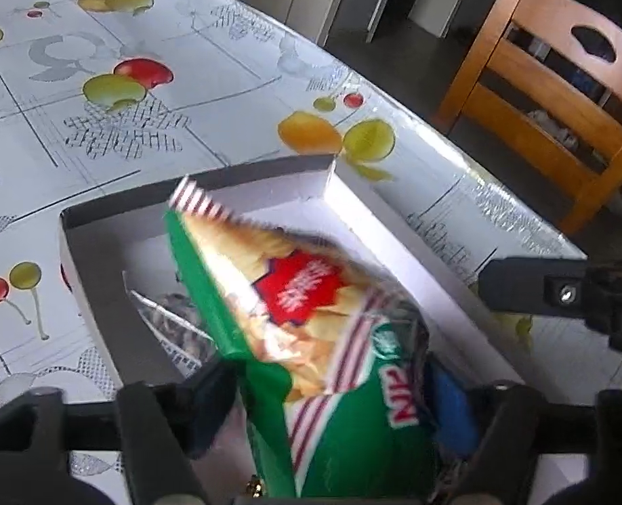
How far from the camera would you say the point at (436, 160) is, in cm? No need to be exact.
about 40cm
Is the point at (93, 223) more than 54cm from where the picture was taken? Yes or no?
no
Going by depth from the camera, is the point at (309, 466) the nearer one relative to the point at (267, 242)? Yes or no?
yes
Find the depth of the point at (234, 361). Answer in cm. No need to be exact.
about 13cm
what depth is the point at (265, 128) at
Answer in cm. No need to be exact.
about 40cm
